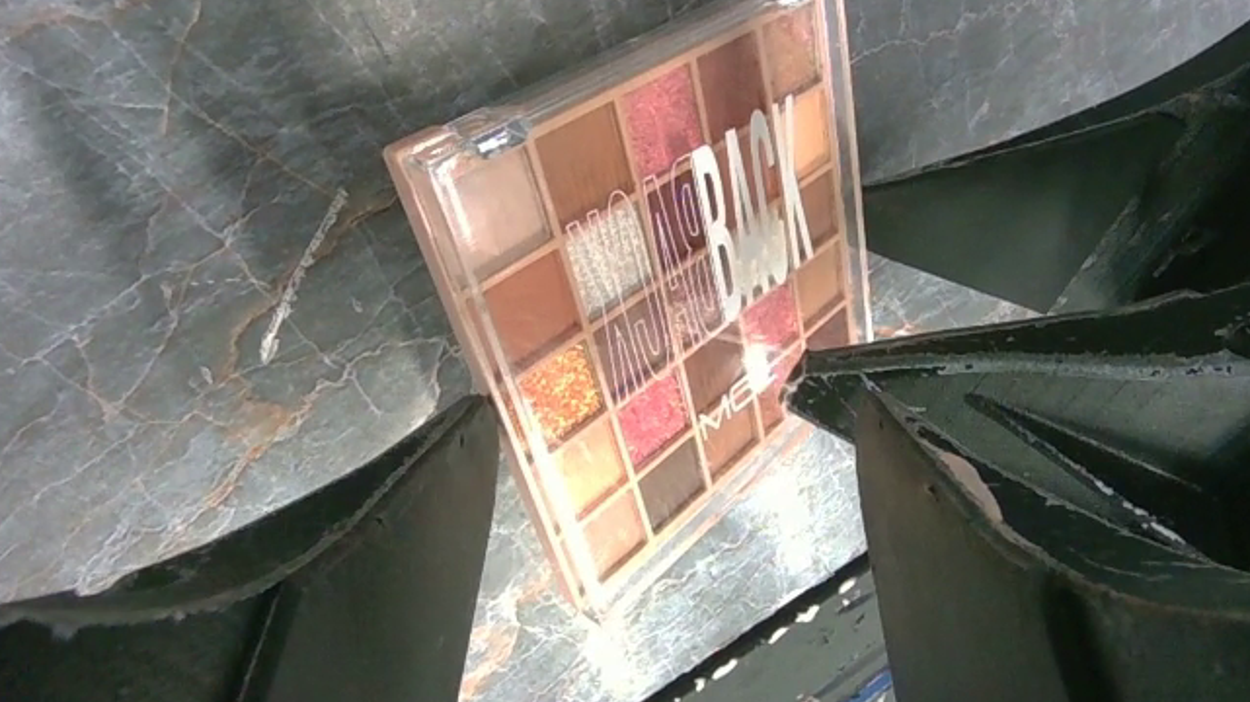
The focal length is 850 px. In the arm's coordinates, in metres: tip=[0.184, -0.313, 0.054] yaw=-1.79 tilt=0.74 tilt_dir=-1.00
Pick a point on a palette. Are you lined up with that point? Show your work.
Palette: at (634, 207)
Where the gripper would land if lowered vertically: (626, 376)
Error right in the image ≈ 0.003 m
Error up in the image ≈ 0.033 m
Image right, in the arm's axes = (cos(yaw), sin(yaw)) = (cos(-1.79), sin(-1.79)) = (-0.217, -0.976)
Image up, in the arm's axes = (-sin(yaw), cos(yaw)) = (0.976, -0.217)
Move = error right * image right + error up * image up = 0.003 * (-0.217, -0.976) + 0.033 * (0.976, -0.217) = (0.032, -0.010) m
Target = tip + move = (0.184, -0.313) + (0.032, -0.010) = (0.216, -0.323) m
Distance to move = sqrt(0.032^2 + (-0.010)^2) = 0.034 m
Lined up (within 0.02 m)? 0.034 >= 0.02, so no
